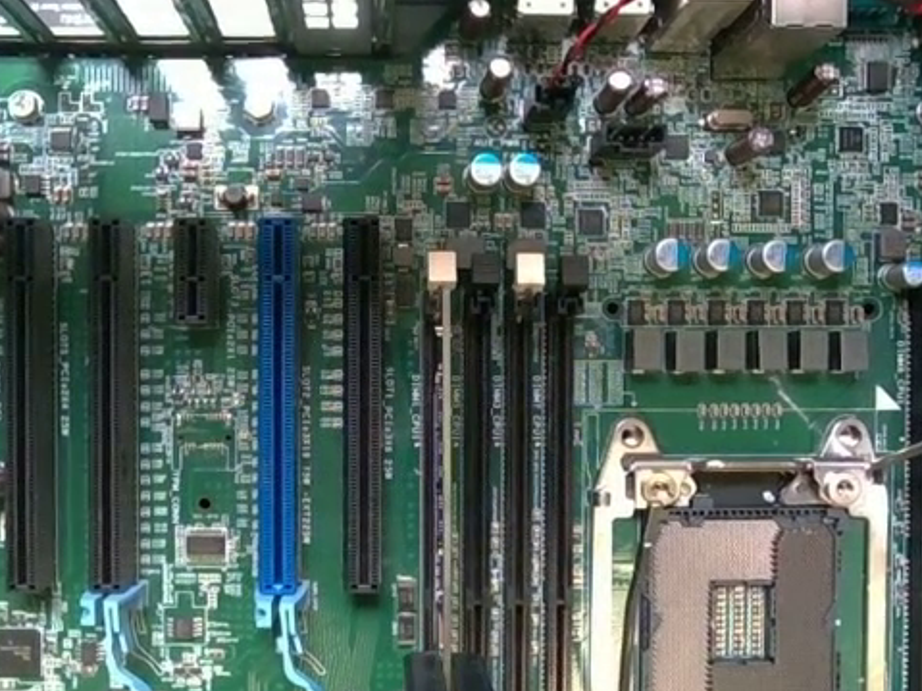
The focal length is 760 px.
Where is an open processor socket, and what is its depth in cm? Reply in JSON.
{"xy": [734, 597], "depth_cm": 19.1}
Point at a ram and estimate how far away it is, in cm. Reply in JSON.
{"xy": [435, 503], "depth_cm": 19.0}
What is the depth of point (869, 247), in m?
0.19
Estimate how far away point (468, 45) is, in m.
0.19
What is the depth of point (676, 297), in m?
0.19
